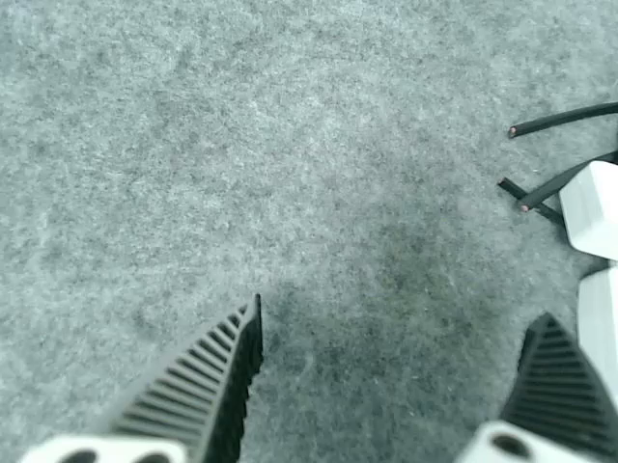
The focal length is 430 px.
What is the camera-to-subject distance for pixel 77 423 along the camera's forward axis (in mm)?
139

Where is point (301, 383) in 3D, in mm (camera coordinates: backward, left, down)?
(-152, 2, 52)

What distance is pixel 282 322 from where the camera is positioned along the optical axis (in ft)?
0.51

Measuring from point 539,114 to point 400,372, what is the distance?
125mm

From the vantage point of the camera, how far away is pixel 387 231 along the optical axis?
167 mm

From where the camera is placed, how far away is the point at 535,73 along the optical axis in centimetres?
19.2

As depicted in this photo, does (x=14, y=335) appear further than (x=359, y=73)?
No

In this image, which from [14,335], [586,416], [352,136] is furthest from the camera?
[352,136]

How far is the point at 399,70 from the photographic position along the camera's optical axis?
18.3cm

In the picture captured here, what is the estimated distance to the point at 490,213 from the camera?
0.573 ft

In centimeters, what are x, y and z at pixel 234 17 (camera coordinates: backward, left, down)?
(-17.7, 2.9, -8.7)

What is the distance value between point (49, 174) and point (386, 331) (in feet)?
0.43

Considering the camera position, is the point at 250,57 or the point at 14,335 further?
the point at 250,57

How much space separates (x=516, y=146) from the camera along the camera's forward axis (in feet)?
0.60

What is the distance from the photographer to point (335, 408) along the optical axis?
0.15 meters

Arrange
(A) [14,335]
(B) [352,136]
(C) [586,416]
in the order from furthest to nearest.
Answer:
(B) [352,136] → (A) [14,335] → (C) [586,416]

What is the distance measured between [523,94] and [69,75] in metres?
0.18

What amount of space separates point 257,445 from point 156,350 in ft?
0.15

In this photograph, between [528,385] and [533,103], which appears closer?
[528,385]

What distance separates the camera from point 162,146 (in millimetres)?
161

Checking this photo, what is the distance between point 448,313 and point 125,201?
0.12m

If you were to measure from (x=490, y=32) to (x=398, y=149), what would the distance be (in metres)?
0.07

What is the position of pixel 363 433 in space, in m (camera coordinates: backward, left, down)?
(-0.152, -0.020, 0.070)
